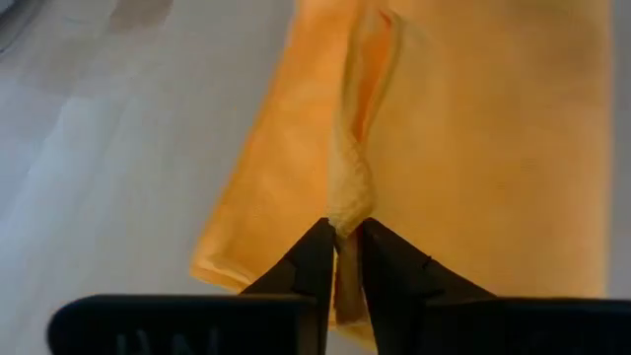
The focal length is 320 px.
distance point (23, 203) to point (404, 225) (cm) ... 22.5
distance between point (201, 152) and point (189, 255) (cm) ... 6.0
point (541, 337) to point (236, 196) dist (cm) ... 14.4
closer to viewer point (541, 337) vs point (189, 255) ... point (541, 337)
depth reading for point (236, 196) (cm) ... 16.2
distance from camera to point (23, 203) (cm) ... 19.3
